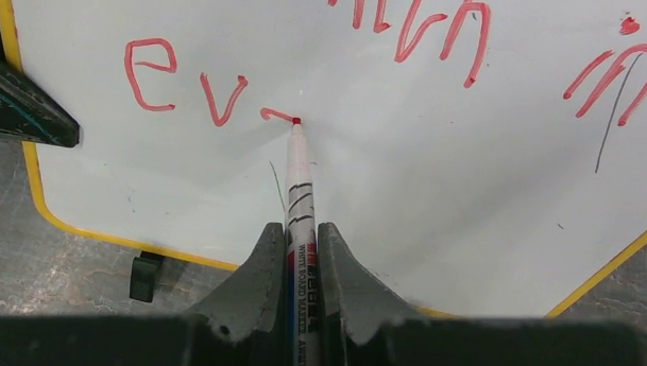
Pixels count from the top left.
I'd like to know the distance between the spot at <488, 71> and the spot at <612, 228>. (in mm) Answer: 111 mm
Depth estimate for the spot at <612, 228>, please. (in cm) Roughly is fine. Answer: 22 cm
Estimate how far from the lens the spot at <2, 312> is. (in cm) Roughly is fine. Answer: 26 cm
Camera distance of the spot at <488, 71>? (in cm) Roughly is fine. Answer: 17 cm
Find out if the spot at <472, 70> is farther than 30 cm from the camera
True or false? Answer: False
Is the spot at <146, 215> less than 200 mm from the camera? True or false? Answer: False
